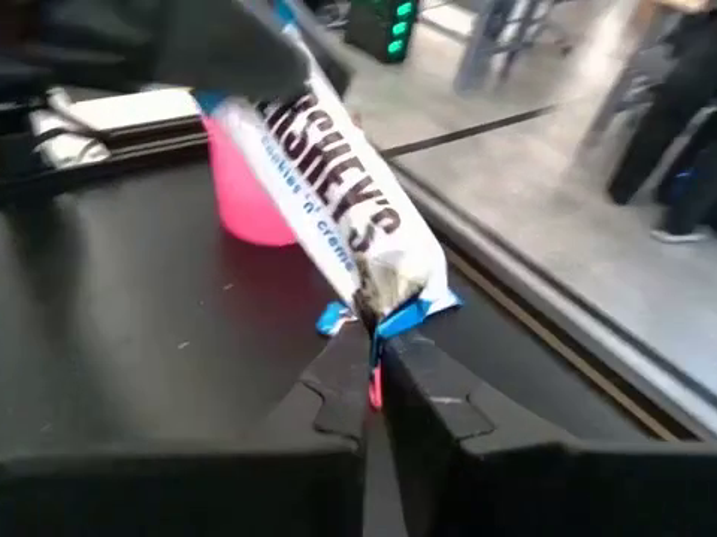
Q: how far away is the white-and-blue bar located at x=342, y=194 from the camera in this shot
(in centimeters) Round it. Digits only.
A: 10
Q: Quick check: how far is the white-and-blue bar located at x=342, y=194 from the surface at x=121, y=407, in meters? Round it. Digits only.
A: 0.31
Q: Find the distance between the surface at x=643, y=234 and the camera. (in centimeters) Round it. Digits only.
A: 238
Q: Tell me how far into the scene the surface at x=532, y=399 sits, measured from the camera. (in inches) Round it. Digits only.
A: 17
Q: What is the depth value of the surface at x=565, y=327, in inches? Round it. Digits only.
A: 19
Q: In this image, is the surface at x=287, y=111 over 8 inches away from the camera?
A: no
